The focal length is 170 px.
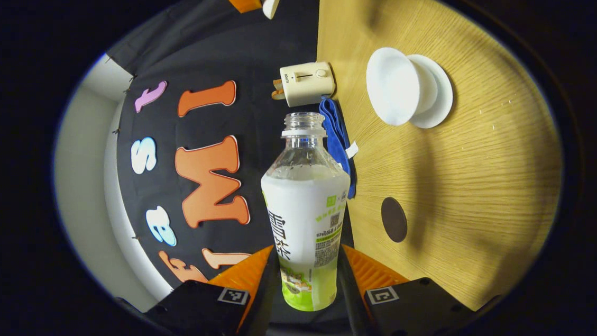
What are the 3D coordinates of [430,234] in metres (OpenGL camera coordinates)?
(0.166, -0.093, -0.149)

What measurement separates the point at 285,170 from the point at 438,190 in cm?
16.8

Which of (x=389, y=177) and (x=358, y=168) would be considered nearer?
(x=389, y=177)

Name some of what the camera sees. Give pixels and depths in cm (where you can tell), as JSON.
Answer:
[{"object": "water bottle", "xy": [306, 214]}, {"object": "wooden table", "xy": [470, 203]}, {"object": "coaster", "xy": [394, 219], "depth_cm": 25.1}, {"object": "white teacup", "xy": [400, 85]}]

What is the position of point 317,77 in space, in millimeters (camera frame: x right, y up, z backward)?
(52, 299, -425)

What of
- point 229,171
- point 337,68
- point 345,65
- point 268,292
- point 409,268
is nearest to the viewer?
point 268,292

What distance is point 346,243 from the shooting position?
1.899 ft

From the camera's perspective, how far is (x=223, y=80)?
625mm

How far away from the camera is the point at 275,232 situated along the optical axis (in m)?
0.105

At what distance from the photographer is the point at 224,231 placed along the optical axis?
57.3 centimetres

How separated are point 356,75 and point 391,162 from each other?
0.219 m

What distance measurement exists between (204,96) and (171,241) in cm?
81.9

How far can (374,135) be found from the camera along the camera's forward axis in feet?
0.970

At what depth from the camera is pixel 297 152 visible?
4.05 inches

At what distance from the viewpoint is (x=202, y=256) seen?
1.896 feet

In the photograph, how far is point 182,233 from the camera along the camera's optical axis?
591mm

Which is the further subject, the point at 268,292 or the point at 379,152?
the point at 379,152

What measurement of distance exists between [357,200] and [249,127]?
48.0cm
